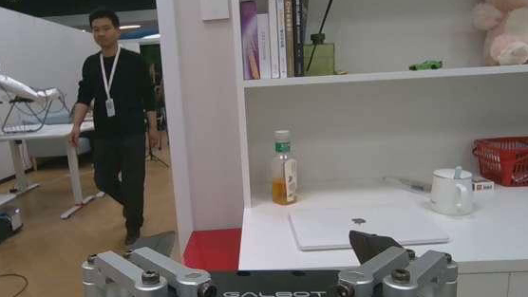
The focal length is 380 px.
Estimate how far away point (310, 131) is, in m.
1.219
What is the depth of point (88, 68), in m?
2.307
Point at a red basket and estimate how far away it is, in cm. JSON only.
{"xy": [513, 161], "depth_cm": 104.1}
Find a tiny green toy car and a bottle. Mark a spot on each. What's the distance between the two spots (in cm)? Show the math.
Tiny green toy car: pixel (430, 64), depth ≈ 98.7 cm
Bottle: pixel (283, 163), depth ≈ 101.0 cm
Gap in the image plane ≈ 47.0 cm
Depth gap = 101.0 − 98.7 = 2.3 cm
Distance = √(gap in the image plane² + depth gap²) = √(47.0² + 2.3²) = 47.1 cm
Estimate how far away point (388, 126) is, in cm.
120.8
